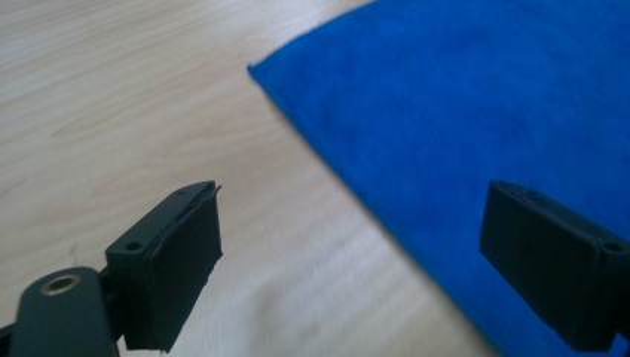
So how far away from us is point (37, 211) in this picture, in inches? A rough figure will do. Its depth is about 7 in.
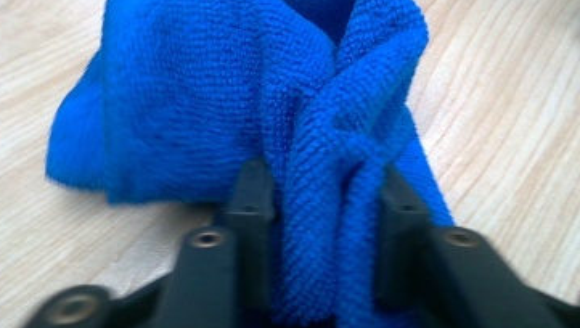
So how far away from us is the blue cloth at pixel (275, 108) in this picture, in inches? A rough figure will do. Its depth is about 3 in.
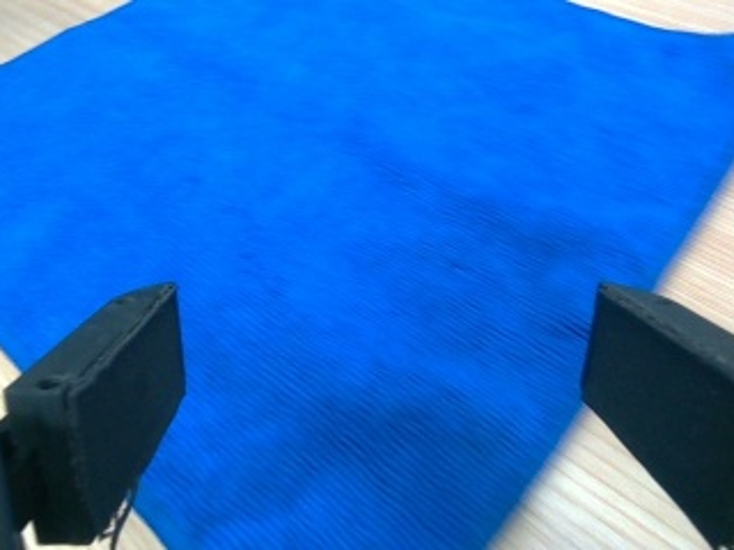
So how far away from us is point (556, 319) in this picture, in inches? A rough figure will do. Its depth is about 6 in.
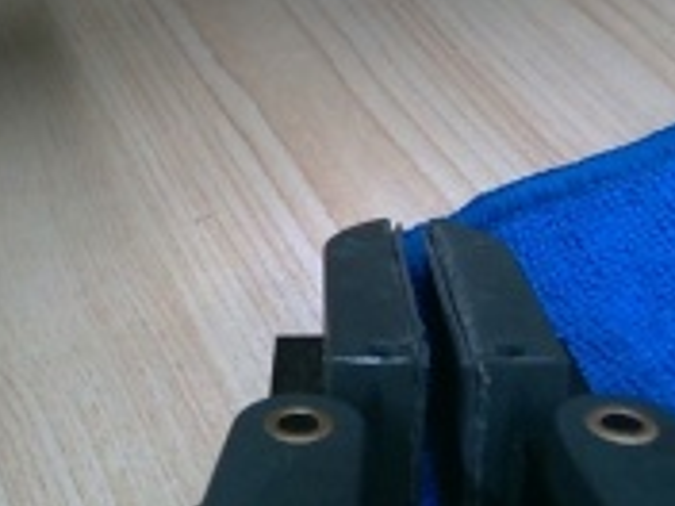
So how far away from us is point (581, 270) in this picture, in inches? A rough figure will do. Its depth is about 5 in.
